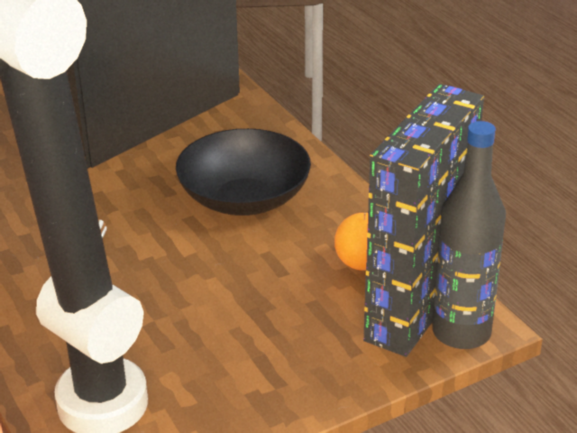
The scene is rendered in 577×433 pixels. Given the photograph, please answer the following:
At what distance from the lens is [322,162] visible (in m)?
1.828

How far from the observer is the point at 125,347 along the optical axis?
1321 mm

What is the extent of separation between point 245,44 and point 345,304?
96.61 inches

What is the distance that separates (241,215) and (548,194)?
1681 mm

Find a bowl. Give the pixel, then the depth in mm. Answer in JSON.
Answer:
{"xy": [242, 170], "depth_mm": 1799}

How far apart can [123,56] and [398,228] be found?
61.3 centimetres

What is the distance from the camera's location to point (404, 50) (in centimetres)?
385.5

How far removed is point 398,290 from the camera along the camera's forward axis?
1413mm

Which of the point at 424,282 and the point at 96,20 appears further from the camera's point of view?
the point at 96,20

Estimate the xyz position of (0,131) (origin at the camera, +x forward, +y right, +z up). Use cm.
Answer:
(191.4, -46.8, 13.8)

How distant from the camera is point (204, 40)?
1886 millimetres

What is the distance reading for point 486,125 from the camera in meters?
1.337

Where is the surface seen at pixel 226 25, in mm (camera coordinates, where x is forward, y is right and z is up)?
(1910, -100, 309)

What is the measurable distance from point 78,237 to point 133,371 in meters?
0.249

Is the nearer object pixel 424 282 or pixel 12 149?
pixel 424 282

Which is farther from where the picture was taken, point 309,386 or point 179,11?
point 179,11

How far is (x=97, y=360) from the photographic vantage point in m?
1.292

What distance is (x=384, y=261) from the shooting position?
1.401 meters

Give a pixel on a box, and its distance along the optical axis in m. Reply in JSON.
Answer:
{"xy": [412, 215], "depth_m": 1.341}
